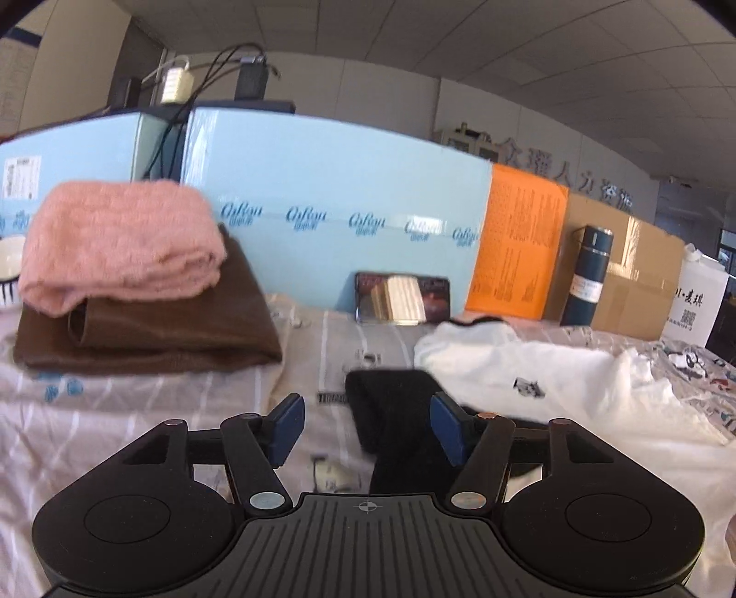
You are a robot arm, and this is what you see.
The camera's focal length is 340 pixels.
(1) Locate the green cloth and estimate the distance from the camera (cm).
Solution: not in view
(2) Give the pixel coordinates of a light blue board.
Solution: 331,216
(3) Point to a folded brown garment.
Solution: 157,327
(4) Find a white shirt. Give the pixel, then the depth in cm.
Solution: 552,391, 34.1 cm
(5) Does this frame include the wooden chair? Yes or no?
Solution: no
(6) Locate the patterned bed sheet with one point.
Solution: 138,414
